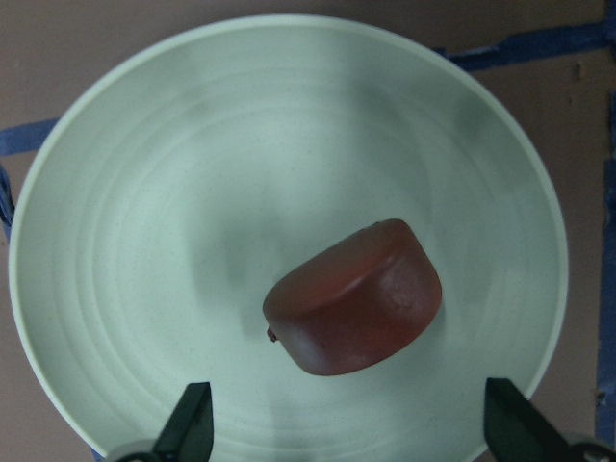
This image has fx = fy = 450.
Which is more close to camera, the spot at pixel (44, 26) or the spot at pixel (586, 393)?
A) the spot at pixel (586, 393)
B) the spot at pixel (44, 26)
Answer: B) the spot at pixel (44, 26)
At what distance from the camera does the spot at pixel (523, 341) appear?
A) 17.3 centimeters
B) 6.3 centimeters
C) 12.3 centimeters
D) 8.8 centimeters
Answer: A) 17.3 centimeters
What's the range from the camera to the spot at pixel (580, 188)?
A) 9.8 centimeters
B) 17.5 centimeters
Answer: B) 17.5 centimeters
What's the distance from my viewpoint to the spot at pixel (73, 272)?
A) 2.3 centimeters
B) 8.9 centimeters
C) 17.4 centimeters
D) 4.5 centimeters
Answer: C) 17.4 centimeters
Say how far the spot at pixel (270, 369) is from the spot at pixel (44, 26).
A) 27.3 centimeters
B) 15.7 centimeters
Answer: B) 15.7 centimeters
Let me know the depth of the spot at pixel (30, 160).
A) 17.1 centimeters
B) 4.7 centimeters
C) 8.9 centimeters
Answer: A) 17.1 centimeters
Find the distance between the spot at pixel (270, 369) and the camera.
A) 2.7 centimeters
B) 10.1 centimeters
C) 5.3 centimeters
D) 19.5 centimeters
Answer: D) 19.5 centimeters
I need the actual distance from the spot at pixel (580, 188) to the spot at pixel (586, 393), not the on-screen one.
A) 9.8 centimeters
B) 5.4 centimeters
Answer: A) 9.8 centimeters
